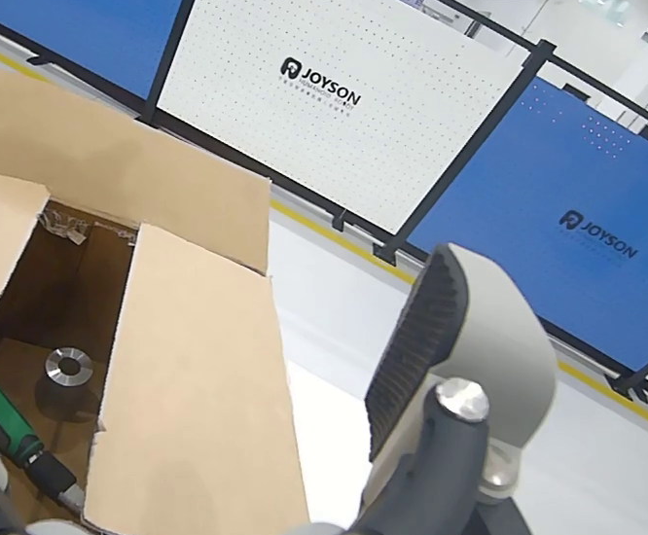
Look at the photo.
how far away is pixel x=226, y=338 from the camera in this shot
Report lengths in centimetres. 31.6 cm, roughly.
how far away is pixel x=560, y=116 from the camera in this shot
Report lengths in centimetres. 231.8 cm, roughly.
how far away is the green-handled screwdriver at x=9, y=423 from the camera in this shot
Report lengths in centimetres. 31.3 cm, roughly.
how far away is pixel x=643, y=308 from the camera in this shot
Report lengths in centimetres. 274.8 cm, roughly.
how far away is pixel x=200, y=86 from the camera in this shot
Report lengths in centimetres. 231.6 cm, roughly.
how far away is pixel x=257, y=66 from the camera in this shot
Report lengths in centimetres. 225.8 cm, roughly.
